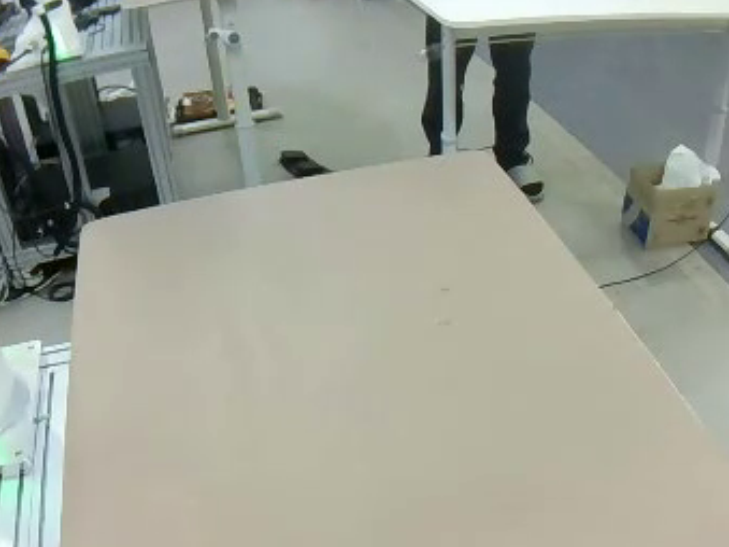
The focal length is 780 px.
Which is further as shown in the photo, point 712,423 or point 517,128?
point 517,128

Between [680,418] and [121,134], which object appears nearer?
[680,418]

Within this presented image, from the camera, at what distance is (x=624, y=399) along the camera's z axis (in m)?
0.719

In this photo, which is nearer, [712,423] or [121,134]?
[712,423]

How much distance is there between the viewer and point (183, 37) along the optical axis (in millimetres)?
4194

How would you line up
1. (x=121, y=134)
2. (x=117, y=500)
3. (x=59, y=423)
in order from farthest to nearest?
(x=121, y=134)
(x=59, y=423)
(x=117, y=500)

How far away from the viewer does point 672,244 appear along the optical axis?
245.3cm

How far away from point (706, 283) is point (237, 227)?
179.8 centimetres

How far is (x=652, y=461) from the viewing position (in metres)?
0.652

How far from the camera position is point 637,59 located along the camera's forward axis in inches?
155.63

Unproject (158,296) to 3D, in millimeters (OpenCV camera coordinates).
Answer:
(-247, 25, 902)

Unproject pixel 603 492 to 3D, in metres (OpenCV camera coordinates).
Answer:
(0.209, 0.185, 0.629)

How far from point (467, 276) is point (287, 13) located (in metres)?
4.210

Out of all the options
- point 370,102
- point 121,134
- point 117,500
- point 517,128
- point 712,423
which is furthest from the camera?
point 370,102

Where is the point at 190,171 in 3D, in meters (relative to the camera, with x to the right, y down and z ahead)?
(-0.694, -0.418, 3.034)

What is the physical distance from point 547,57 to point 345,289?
3469mm

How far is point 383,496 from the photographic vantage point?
64.2 centimetres

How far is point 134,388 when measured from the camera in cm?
77.0

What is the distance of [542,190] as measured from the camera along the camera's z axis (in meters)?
2.806

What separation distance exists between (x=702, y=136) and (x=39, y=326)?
2.751 meters

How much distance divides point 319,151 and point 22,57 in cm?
125.4

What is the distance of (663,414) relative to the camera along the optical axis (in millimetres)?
700

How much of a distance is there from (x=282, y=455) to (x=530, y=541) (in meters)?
0.237
